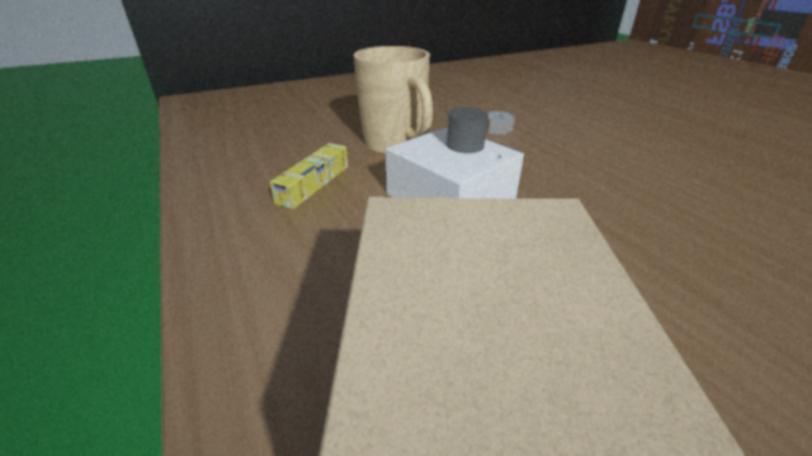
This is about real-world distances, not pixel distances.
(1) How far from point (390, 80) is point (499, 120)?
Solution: 154 millimetres
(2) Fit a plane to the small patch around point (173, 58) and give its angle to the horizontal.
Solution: 90°
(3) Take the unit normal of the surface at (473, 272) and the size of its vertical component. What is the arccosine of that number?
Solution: 0°
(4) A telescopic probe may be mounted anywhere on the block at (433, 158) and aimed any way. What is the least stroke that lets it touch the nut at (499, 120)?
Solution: 111 millimetres
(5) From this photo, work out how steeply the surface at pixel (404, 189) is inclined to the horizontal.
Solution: 90°
